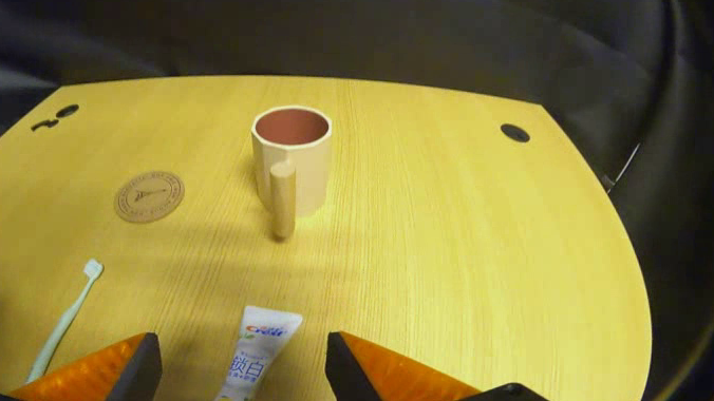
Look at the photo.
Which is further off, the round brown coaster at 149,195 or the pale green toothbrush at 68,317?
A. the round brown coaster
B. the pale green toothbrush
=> A
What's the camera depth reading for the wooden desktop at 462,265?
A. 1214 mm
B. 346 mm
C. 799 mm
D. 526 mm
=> B
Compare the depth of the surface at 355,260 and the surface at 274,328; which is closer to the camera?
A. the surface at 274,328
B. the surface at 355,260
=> A
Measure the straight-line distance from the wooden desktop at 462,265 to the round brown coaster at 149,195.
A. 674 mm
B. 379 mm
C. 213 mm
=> B
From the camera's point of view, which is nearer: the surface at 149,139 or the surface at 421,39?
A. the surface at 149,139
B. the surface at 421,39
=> A
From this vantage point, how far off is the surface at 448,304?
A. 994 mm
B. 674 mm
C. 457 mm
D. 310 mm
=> D
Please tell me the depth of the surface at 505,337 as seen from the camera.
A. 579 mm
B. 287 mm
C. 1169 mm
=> B
